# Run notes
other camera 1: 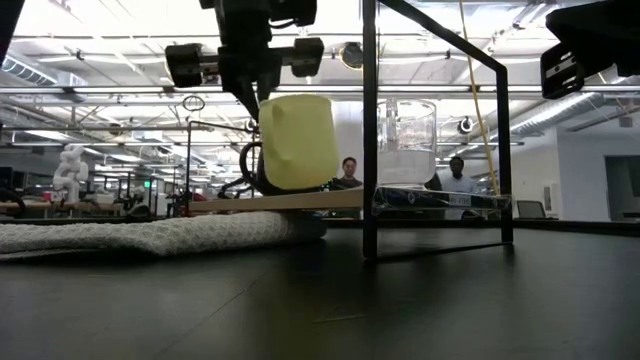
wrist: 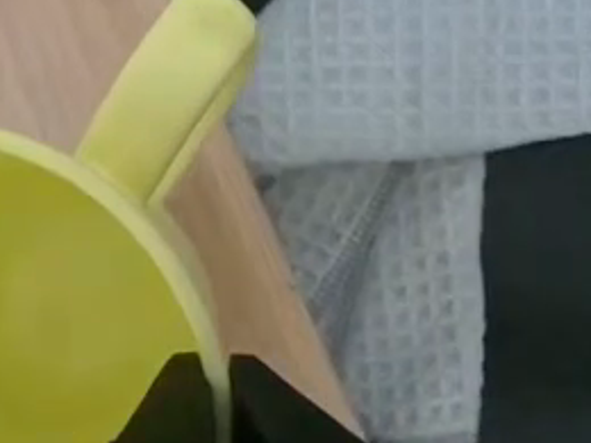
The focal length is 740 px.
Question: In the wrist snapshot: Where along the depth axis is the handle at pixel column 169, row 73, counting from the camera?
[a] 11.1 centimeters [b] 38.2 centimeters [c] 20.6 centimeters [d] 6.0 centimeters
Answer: a

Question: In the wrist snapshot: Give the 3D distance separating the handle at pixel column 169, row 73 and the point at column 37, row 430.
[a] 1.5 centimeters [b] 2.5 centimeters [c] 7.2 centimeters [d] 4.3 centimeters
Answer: c

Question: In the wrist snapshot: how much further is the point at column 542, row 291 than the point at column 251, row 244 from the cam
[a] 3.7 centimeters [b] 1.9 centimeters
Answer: a

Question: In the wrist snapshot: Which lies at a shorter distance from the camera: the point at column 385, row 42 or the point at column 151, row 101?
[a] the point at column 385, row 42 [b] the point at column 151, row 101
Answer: b

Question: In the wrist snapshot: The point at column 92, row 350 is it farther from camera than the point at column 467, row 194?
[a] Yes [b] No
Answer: b

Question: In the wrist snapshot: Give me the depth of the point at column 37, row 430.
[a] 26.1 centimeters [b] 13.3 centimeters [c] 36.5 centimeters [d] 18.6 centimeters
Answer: b

